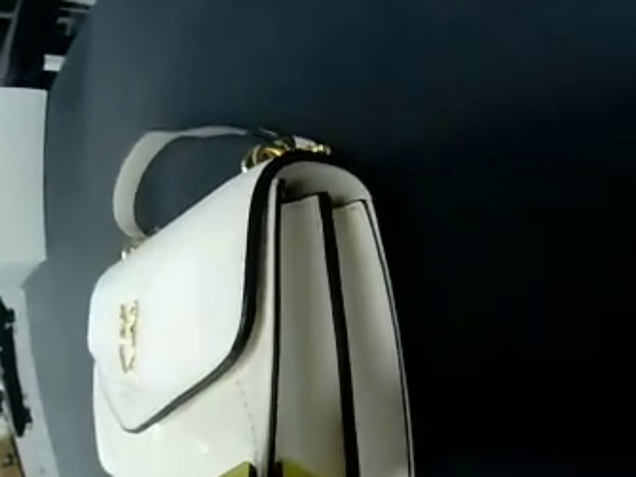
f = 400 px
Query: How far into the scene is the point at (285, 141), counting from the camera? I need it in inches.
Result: 7.4
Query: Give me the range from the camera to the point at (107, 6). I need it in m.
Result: 0.392
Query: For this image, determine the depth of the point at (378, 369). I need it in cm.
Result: 13.4
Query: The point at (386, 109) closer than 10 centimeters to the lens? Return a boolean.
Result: false
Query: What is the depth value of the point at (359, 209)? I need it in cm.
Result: 14.3
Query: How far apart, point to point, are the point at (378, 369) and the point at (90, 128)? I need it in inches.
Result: 16.1
